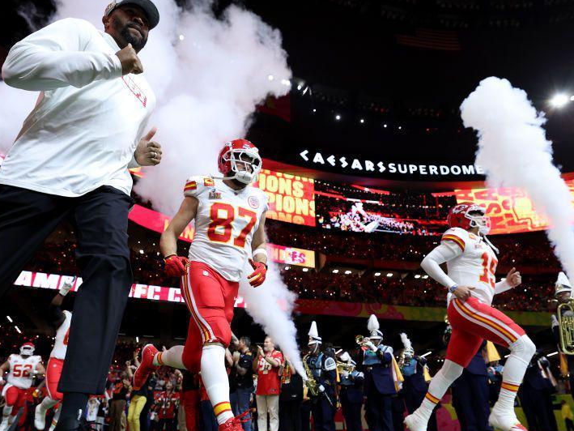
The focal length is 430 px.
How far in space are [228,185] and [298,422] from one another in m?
7.32

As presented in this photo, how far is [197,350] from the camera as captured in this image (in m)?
3.43

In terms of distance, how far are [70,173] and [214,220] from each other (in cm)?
187

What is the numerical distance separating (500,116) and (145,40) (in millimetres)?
9844

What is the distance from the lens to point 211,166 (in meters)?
18.0

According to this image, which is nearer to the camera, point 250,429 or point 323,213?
point 250,429

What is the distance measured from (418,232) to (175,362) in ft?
93.3

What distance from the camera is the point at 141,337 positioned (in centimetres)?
2699

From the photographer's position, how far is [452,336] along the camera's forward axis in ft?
15.3

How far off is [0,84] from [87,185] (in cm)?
1954

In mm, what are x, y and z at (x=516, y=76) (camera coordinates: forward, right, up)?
(30420, 15567, 9429)

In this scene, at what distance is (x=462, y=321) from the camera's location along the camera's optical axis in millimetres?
4410

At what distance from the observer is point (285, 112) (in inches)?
1253

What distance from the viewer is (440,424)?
13.0 meters

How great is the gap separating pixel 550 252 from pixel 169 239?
3617cm

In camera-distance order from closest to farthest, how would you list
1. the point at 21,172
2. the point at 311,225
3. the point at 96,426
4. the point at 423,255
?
the point at 21,172, the point at 96,426, the point at 311,225, the point at 423,255

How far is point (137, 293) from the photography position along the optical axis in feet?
69.4

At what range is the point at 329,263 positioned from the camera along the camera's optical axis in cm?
3363

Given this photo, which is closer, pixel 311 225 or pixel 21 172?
pixel 21 172

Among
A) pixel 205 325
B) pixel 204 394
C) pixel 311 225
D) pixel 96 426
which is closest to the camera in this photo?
pixel 205 325

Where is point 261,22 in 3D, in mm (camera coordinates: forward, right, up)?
(25604, -1563, 11387)

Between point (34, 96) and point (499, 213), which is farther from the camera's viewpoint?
point (499, 213)

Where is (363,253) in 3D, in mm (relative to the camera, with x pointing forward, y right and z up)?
(33345, 5806, -2876)
